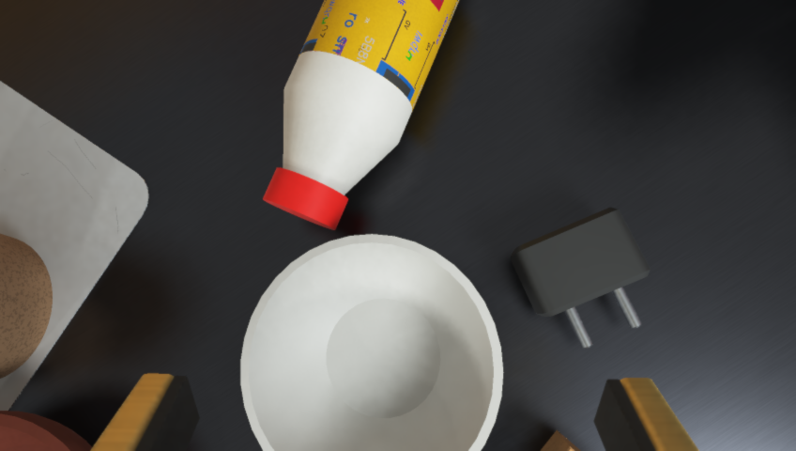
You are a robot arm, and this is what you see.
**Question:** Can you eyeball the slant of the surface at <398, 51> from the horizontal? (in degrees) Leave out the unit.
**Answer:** 43

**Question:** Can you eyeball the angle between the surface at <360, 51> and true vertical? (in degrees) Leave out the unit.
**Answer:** 75

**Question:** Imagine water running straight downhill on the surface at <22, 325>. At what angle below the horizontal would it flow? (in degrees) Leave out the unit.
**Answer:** 83

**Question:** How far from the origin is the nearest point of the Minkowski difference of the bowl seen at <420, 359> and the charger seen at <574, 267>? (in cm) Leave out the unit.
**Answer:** 2.1

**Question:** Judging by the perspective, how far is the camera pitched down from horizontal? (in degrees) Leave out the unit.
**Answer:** 78

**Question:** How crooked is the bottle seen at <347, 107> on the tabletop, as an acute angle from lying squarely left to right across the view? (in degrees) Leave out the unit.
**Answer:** 67

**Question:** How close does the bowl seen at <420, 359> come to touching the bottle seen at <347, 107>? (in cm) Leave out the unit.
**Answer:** 0.8

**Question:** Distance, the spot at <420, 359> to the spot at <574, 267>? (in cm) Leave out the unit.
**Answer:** 6.9

